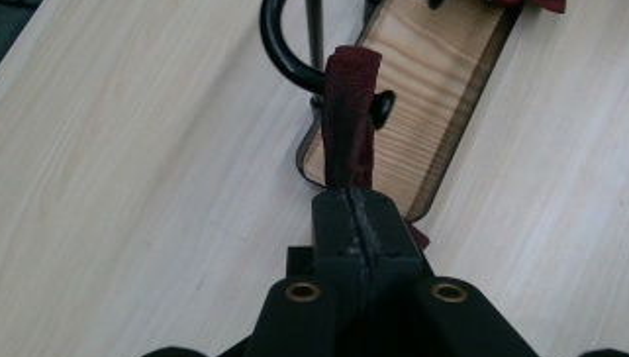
1. What distance is the dark strap at (347, 126) from the camera at, in inches?
5.2 in
2. Of the spot at (134, 26) and the spot at (175, 305), is the latter farther from the camera? (yes/no)
No
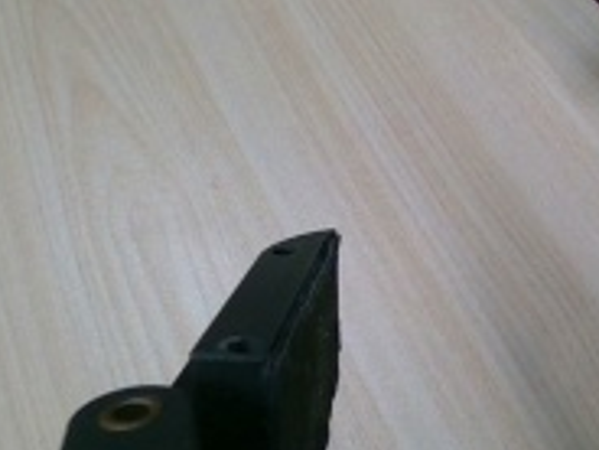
3. What distance is the spot at (242, 330) from the camera at, in inches?
3.1 in
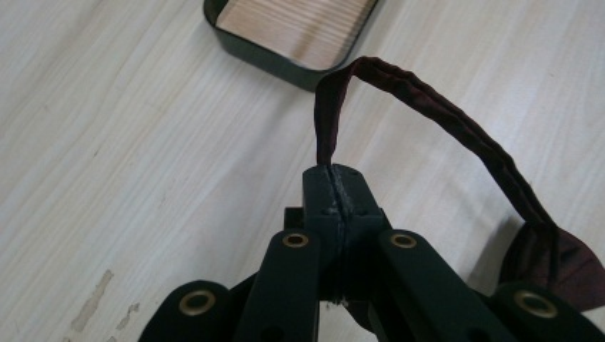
4. What distance is the spot at (277, 80) from the camera at, in inches?
8.4 in
